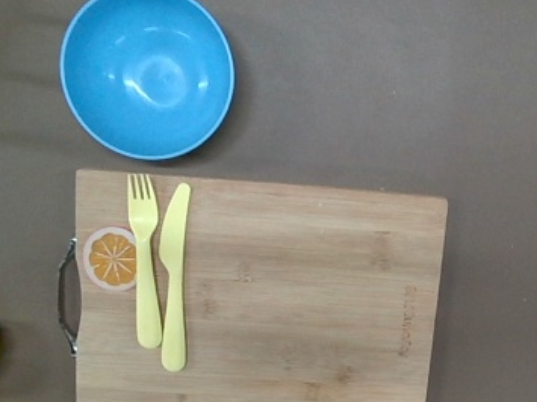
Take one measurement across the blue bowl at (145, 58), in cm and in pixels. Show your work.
Real size ≈ 13.3 cm
Edges: (61, 71), (233, 71)
Size in pixels = 233 - 61 = 172 px
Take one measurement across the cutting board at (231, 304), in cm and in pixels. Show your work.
Real size ≈ 32.6 cm
Edges: (80, 295), (435, 318)
Size in pixels = √((435 - 80)² + (318 - 295)²) = 356 px
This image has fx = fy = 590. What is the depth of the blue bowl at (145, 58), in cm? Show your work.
Distance = focal length × real size / size in pixels = 590 × 13.3 / 172 = 45.6 cm
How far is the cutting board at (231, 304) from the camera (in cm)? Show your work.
Distance = focal length × real size / size in pixels = 590 × 32.6 / 356 = 54.0 cm
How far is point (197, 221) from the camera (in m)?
0.524
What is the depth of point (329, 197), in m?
0.527
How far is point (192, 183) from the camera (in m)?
0.518
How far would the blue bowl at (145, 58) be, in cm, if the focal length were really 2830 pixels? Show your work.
Distance = focal length × real size / size in pixels = 2830 × 13.3 / 172 = 218.8 cm
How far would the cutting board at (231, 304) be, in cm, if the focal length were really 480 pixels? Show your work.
Distance = focal length × real size / size in pixels = 480 × 32.6 / 356 = 44.0 cm
